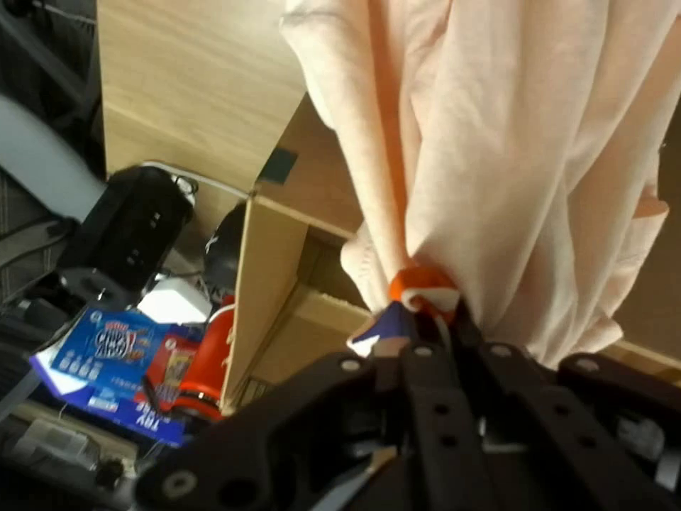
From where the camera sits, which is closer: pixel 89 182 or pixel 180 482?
pixel 180 482

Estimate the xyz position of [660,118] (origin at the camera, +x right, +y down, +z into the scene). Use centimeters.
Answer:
(11.0, -4.7, 18.0)

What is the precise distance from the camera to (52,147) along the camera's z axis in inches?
43.01

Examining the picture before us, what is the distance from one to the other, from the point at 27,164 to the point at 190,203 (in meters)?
0.640

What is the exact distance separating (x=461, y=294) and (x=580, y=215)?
5.9 cm

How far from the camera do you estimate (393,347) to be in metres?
0.140

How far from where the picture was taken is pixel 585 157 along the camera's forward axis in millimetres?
177

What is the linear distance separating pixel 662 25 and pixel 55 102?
1843 millimetres

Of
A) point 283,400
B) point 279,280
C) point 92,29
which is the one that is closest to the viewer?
point 283,400

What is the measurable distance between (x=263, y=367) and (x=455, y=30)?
0.468 metres

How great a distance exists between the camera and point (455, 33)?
15.9 centimetres

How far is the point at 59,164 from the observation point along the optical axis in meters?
1.122

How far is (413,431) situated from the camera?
0.303 feet

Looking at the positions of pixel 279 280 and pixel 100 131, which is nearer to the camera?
pixel 279 280

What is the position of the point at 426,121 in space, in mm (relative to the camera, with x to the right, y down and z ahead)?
(28, -44, 169)

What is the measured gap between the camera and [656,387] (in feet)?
0.371

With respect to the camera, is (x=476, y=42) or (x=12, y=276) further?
(x=12, y=276)

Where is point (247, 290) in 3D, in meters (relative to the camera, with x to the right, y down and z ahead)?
(-0.064, 0.024, 0.359)

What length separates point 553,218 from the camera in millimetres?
169

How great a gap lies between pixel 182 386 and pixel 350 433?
0.599m

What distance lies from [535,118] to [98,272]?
0.560 meters

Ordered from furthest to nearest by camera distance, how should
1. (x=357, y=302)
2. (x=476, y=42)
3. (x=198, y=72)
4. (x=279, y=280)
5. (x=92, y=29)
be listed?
(x=92, y=29) → (x=357, y=302) → (x=198, y=72) → (x=279, y=280) → (x=476, y=42)

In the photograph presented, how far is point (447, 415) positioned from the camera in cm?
9.6
